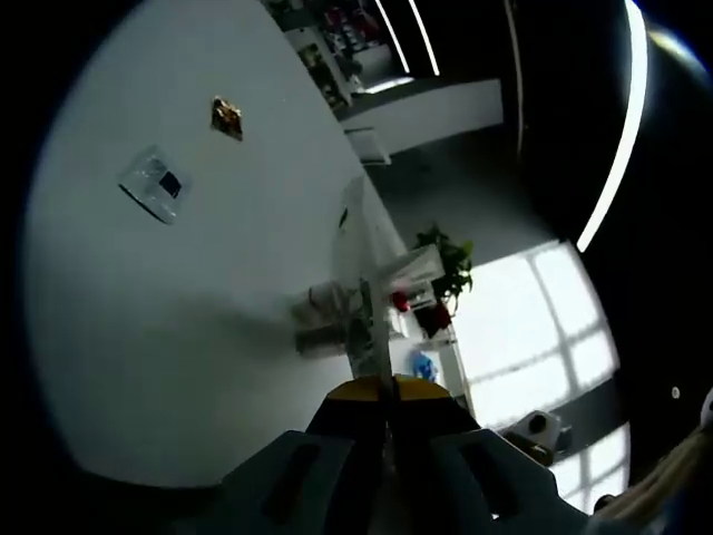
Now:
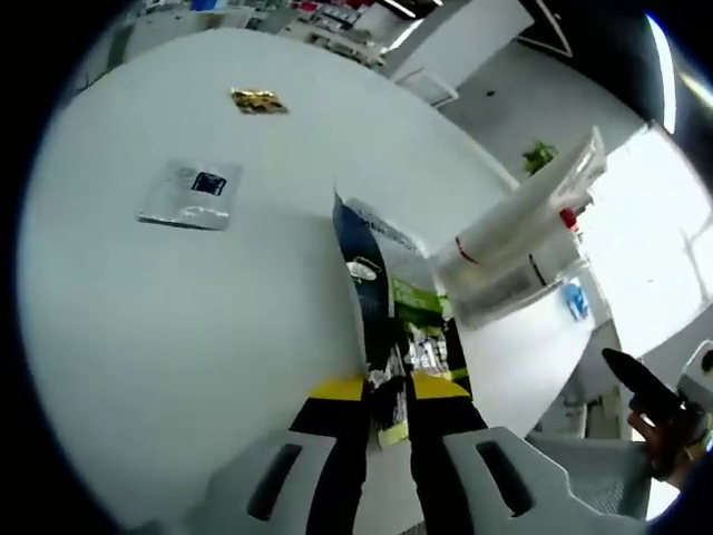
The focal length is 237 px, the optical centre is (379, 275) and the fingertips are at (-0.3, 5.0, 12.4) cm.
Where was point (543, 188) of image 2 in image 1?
[386, 271]
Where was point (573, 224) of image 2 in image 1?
[402, 305]
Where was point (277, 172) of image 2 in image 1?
[214, 194]
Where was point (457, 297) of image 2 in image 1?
[298, 329]
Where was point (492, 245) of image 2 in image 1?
[333, 302]
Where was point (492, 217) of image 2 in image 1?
[339, 281]
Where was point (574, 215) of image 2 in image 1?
[405, 299]
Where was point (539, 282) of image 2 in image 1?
[348, 338]
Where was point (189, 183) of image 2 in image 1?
[157, 176]
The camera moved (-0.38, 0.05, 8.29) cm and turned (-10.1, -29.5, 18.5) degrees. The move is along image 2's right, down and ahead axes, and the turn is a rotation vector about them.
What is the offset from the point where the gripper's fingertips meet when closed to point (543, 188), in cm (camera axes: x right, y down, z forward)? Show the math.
Match in image 1: (386, 271)
Lens distortion: too large to triangulate
Estimated depth: about 13.0 cm
Right of the camera: about 11.6 cm
Down from the camera: about -6.1 cm
From the fingertips = (right, down, depth) - fingertips = (11.6, -6.1, 13.0) - (-0.3, 5.0, 12.4) = (11.9, -11.1, 0.6) cm
Would the fingertips close on that exact spot? no
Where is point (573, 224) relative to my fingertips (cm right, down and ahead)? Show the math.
Match in image 1: (402, 305)
Lens distortion: too large to triangulate
Estimated depth: about 15.4 cm
Right of the camera: about 17.2 cm
Down from the camera: about -4.5 cm
From the fingertips = (right, down, depth) - fingertips = (17.2, -4.5, 15.4) - (-0.3, 5.0, 12.4) = (17.5, -9.5, 3.0) cm
Would the fingertips close on that exact spot? no
